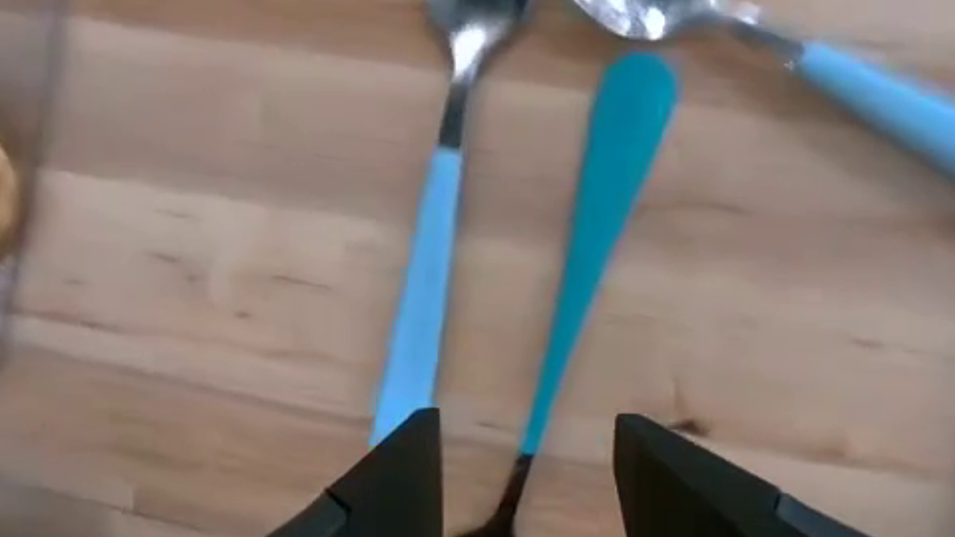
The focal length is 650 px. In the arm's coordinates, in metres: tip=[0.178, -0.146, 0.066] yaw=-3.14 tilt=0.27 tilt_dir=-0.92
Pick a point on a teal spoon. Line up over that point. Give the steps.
Teal spoon: at (581, 249)
Going straight down, the gripper lands at: (564, 352)
Error right in the image ≈ 0.004 m
Error up in the image ≈ 0.029 m
Image right, in the arm's axes = (cos(yaw), sin(yaw)) = (cos(-3.14), sin(-3.14)) = (-1.000, -0.002)
Image up, in the arm's axes = (-sin(yaw), cos(yaw)) = (0.002, -1.000)
Move = error right × image right + error up × image up = 0.004 × (-1.000, -0.002) + 0.029 × (0.002, -1.000) = (-0.004, -0.029) m
Target = tip + move = (0.178, -0.146) + (-0.004, -0.029) = (0.174, -0.175) m
Length of the move = √((-0.004)² + (-0.029)²) = 0.029 m
Lined up to begin with (within 0.02 m)? 0.029 ≥ 0.02, so no
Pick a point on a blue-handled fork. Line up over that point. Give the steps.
Blue-handled fork: at (434, 267)
Going straight down, the gripper lands at: (564, 352)
Error right in the image ≈ -0.037 m
Error up in the image ≈ 0.024 m
Image right, in the arm's axes = (cos(yaw), sin(yaw)) = (cos(-3.14), sin(-3.14)) = (-1.000, -0.002)
Image up, in the arm's axes = (-sin(yaw), cos(yaw)) = (0.002, -1.000)
Move = error right × image right + error up × image up = -0.037 × (-1.000, -0.002) + 0.024 × (0.002, -1.000) = (0.037, -0.024) m
Target = tip + move = (0.178, -0.146) + (0.037, -0.024) = (0.215, -0.170) m
Length of the move = √(0.037² + (-0.024)²) = 0.044 m
Lined up to begin with (within 0.02 m)? 0.044 ≥ 0.02, so no
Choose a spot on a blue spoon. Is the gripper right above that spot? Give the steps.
Blue spoon: at (910, 88)
Going straight down, the gripper lands at: (564, 352)
Error right in the image ≈ 0.083 m
Error up in the image ≈ 0.070 m
Image right, in the arm's axes = (cos(yaw), sin(yaw)) = (cos(-3.14), sin(-3.14)) = (-1.000, -0.002)
Image up, in the arm's axes = (-sin(yaw), cos(yaw)) = (0.002, -1.000)
Move = error right × image right + error up × image up = 0.083 × (-1.000, -0.002) + 0.070 × (0.002, -1.000) = (-0.083, -0.070) m
Target = tip + move = (0.178, -0.146) + (-0.083, -0.070) = (0.095, -0.216) m
Length of the move = √((-0.083)² + (-0.070)²) = 0.109 m
Lined up (within 0.02 m)? 0.109 ≥ 0.02, so no
